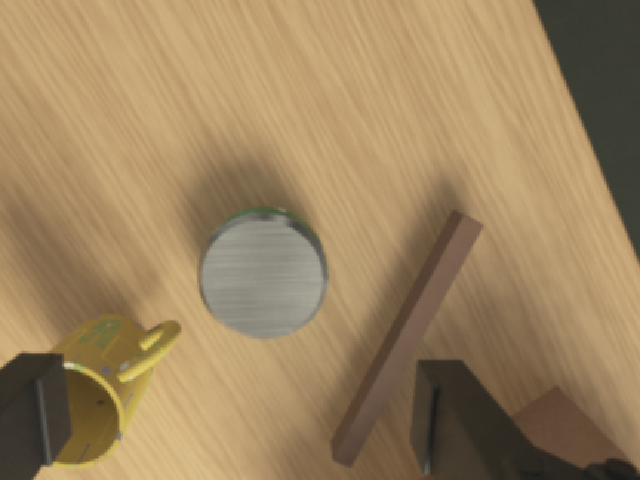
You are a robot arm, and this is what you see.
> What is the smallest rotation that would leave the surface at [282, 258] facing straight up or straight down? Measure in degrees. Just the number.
0
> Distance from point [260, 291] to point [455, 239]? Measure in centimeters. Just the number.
13
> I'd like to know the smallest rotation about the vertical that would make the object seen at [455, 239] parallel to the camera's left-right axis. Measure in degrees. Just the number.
66
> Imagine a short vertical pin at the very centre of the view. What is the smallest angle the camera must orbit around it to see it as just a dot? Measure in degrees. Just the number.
12
